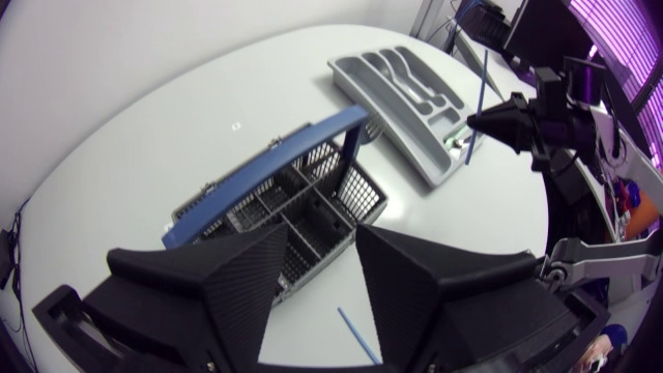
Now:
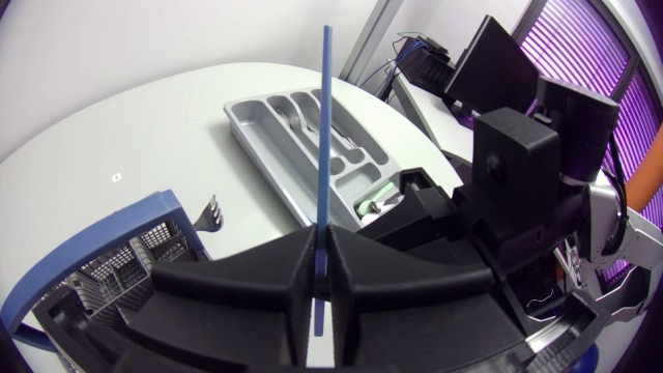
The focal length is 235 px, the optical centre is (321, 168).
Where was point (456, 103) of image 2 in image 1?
[514, 59]
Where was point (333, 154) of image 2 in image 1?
[421, 100]
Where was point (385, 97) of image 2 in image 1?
[450, 52]
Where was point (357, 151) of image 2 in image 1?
[439, 98]
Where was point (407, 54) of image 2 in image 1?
[466, 12]
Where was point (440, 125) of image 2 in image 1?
[502, 79]
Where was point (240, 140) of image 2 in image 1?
[347, 89]
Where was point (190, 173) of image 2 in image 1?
[307, 117]
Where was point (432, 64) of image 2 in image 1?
[489, 22]
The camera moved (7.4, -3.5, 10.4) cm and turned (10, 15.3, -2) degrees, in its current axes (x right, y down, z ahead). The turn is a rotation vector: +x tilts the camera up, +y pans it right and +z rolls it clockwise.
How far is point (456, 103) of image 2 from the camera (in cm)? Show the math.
Same point in image 1: (514, 59)
Lens distortion: too large to triangulate
Depth ≈ 124.0 cm
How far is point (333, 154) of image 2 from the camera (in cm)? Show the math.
Same point in image 1: (421, 100)
Lens distortion: too large to triangulate
Depth ≈ 51.6 cm
